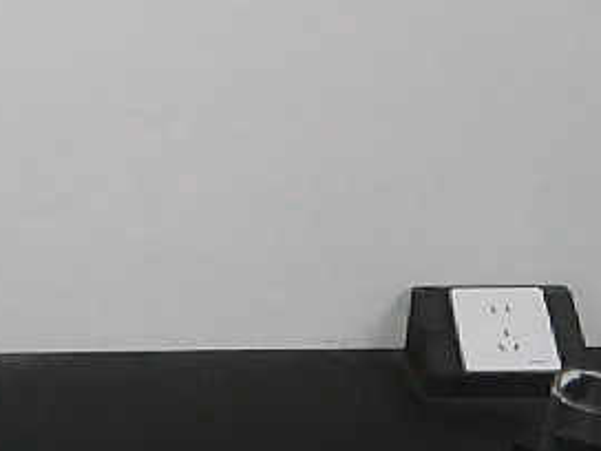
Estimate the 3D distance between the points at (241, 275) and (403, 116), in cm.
20.7
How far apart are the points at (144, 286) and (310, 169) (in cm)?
19.0
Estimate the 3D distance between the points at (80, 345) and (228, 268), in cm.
16.2
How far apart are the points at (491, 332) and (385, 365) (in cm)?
10.5
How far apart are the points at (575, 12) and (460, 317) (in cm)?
28.2
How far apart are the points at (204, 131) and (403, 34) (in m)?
0.189
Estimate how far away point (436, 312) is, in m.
0.999
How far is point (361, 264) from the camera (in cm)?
101.9
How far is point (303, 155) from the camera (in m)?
0.972
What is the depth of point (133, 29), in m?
0.924
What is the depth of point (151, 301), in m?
1.035
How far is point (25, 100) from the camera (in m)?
0.952
